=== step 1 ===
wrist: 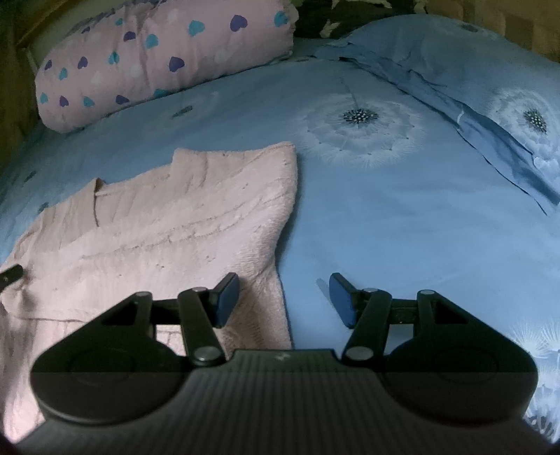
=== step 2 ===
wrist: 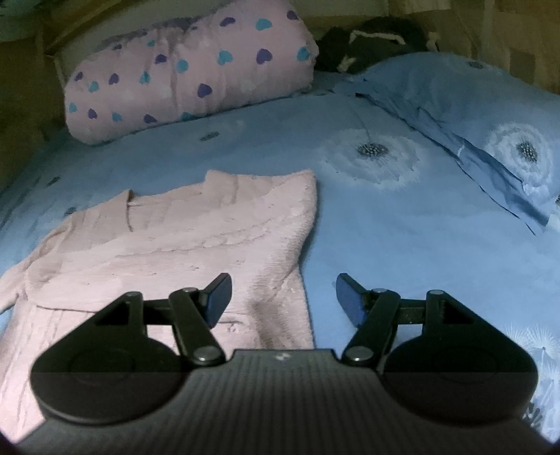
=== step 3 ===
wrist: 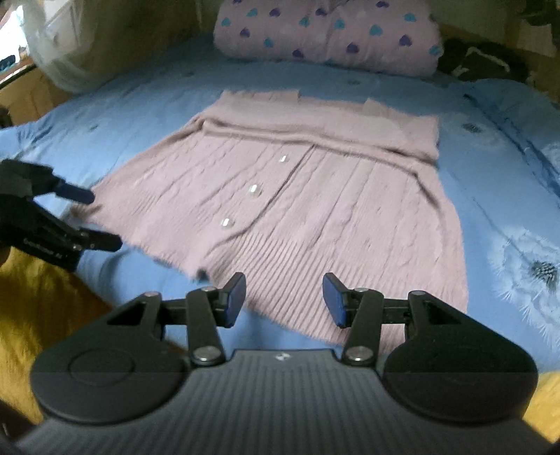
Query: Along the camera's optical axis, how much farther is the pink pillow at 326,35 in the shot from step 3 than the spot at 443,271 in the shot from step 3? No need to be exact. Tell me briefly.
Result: About 510mm further away.
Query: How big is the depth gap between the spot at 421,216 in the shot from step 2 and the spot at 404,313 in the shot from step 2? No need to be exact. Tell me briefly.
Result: 173mm.
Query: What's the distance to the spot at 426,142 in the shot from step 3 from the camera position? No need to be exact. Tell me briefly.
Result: 344mm, roughly.
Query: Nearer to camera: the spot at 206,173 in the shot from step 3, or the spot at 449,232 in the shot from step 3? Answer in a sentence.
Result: The spot at 449,232 in the shot from step 3 is closer.
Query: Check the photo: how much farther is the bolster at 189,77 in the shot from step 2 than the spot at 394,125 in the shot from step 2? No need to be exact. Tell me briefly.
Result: The gap is 139mm.
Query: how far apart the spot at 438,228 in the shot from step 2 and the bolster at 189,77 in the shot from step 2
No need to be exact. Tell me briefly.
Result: About 671mm.
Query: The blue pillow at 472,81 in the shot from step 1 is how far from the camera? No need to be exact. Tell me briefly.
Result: Estimated at 265mm.
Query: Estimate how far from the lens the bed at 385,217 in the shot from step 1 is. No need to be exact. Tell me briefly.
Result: 208mm from the camera.
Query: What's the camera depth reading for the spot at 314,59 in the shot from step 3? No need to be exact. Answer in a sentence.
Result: The camera is 789mm from the spot at 314,59 in the shot from step 3.
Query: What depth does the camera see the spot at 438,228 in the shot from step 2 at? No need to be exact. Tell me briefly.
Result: It's about 241mm away.
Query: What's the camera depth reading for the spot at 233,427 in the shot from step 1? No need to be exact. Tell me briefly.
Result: About 34mm.
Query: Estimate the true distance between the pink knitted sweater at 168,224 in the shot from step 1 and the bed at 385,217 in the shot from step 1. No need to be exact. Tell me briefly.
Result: My estimate is 204mm.
